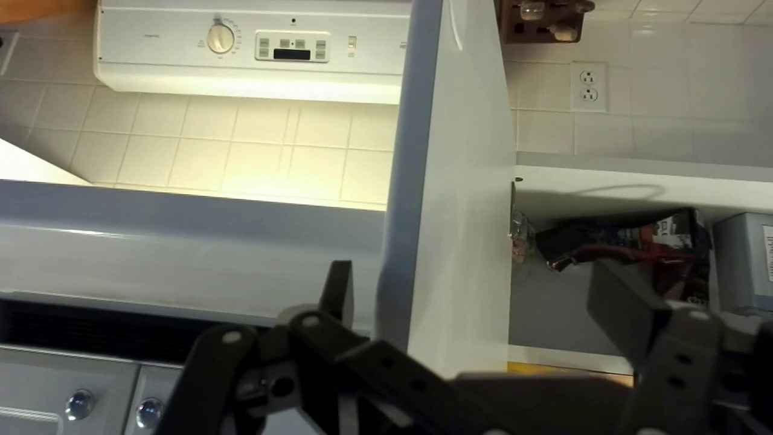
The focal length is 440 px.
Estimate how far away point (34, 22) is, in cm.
99.9
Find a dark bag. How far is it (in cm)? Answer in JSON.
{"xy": [633, 248], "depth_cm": 65.6}
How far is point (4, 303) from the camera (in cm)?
49.6
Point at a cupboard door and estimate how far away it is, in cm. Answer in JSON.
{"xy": [458, 193], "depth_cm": 22.0}
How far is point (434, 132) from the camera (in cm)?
17.5
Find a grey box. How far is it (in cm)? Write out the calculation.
Location: (746, 266)
Edges: (742, 213), (742, 307)
Span in the image = 307 - 213 = 94 px
Physical span: about 13.1 cm
Distance = focal length * physical span / span in the image = 440 * 13.1 / 94 = 61.3 cm
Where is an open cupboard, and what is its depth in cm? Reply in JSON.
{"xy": [694, 188], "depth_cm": 55.6}
